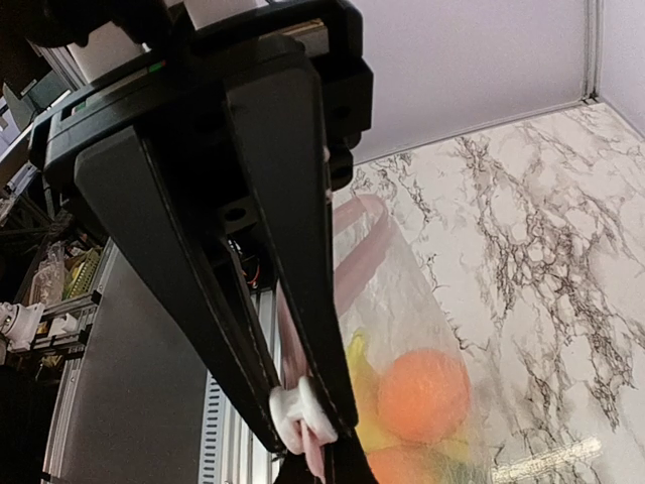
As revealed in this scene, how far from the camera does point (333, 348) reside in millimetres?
68

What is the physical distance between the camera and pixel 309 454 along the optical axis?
0.065 m

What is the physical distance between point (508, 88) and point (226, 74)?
0.725 metres

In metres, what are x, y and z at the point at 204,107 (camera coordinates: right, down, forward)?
(-0.025, -0.030, 0.073)

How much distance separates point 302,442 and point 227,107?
0.242 ft

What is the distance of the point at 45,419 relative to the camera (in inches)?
23.24

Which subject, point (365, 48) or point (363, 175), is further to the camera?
point (363, 175)

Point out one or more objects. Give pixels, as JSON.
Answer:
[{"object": "pinkish zipper", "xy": [355, 252]}, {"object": "orange", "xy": [423, 394]}]

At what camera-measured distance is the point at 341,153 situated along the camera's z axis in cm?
11.6

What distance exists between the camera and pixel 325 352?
67 mm

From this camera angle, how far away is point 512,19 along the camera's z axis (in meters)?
0.490

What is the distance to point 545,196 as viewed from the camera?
45.4cm

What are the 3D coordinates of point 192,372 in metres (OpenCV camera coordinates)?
(-0.192, 0.211, 0.502)

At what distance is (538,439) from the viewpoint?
0.905 feet

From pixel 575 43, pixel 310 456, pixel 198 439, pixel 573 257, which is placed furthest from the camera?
pixel 575 43

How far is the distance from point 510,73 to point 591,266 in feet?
1.397

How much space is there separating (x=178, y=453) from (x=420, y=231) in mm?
494

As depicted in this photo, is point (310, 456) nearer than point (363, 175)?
Yes
